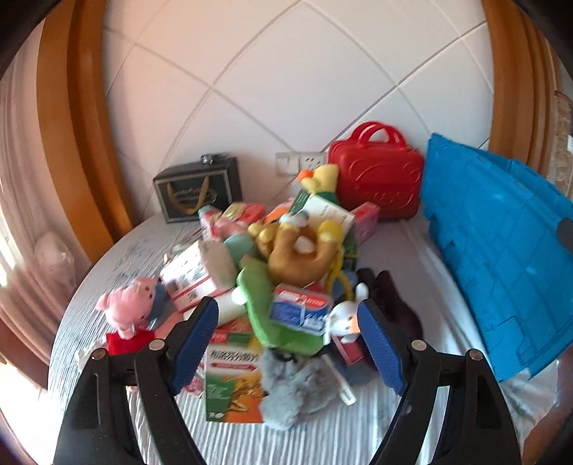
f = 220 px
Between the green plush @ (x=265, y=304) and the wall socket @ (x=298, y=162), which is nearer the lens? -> green plush
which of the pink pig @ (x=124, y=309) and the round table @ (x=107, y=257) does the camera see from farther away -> round table
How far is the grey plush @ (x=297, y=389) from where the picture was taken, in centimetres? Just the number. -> 23.7
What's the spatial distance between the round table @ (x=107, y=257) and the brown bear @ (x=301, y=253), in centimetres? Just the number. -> 67.6
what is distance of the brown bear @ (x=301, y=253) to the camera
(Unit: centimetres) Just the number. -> 33.0
